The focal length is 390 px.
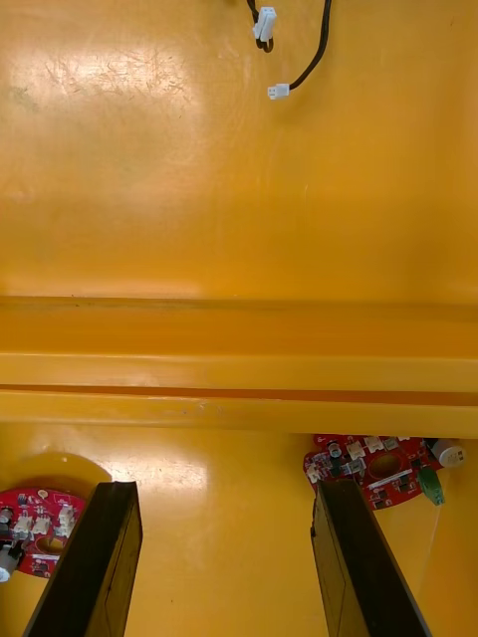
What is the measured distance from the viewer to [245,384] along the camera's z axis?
0.520 feet

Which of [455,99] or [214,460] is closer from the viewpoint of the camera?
[455,99]

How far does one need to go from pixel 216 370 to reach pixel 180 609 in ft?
0.761

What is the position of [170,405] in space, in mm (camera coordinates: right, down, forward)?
(-24, 40, 162)

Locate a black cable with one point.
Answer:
(324, 35)

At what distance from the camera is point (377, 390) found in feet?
0.522

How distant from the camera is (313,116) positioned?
189 mm

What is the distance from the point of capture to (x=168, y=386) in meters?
0.159

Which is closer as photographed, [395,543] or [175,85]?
[175,85]

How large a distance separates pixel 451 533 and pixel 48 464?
0.858 feet

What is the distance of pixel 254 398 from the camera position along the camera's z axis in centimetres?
16.1

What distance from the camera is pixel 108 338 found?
17.0cm

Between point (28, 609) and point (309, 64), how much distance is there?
1.300 ft

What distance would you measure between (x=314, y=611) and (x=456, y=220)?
0.283 meters

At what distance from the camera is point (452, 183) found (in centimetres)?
19.7

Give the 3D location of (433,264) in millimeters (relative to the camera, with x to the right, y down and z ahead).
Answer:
(110, -24, 209)

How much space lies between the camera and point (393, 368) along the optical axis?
0.156m

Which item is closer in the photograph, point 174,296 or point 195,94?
point 195,94
